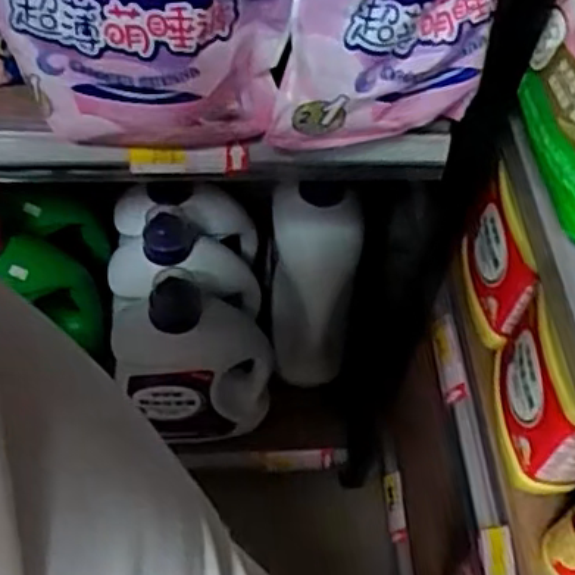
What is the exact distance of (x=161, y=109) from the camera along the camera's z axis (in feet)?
1.89

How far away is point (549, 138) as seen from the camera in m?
0.58

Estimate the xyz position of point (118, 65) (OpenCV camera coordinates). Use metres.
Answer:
(-0.115, -0.151, 0.544)

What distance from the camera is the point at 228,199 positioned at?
111.7 cm

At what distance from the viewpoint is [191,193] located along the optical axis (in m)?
1.04

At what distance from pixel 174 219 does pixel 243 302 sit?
0.15m

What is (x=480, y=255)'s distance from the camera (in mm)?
843

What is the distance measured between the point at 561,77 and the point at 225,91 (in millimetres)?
233

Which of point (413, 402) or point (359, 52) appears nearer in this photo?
point (359, 52)

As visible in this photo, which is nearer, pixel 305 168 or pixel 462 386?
pixel 305 168

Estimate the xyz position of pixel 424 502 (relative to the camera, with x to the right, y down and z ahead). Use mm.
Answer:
(179, 280, 1100)

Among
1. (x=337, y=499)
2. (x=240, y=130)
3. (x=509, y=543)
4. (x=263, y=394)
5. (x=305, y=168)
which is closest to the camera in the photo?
(x=240, y=130)

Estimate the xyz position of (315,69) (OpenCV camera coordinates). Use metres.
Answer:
(0.019, -0.147, 0.548)

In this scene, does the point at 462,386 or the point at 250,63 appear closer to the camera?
the point at 250,63

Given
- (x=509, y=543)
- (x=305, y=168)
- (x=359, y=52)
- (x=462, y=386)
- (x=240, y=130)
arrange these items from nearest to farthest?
(x=359, y=52)
(x=240, y=130)
(x=305, y=168)
(x=509, y=543)
(x=462, y=386)

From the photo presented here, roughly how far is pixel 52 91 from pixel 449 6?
287 mm

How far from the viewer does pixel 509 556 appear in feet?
2.48

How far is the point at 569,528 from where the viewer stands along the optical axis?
0.70 meters

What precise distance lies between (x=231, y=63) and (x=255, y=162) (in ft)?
0.41

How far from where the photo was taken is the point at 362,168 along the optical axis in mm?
687

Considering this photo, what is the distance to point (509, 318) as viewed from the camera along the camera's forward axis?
81.4 cm

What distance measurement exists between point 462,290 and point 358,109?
14.58 inches

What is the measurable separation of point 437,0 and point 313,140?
5.18 inches
